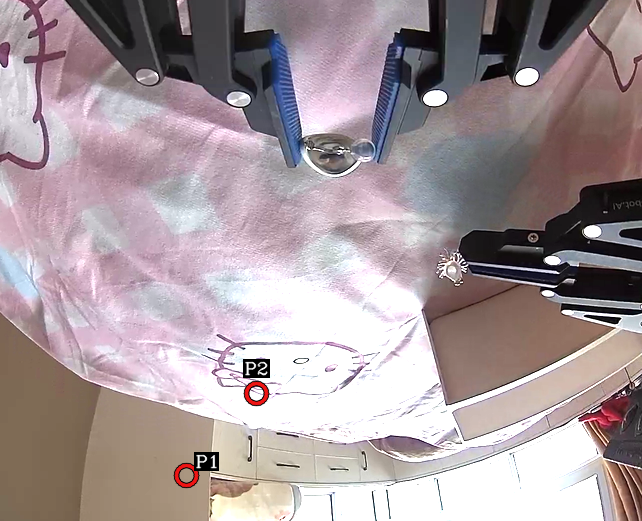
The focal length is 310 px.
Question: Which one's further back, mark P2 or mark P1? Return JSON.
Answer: {"estimate": "mark P1"}

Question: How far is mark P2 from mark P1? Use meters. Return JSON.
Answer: {"estimate_m": 0.677}

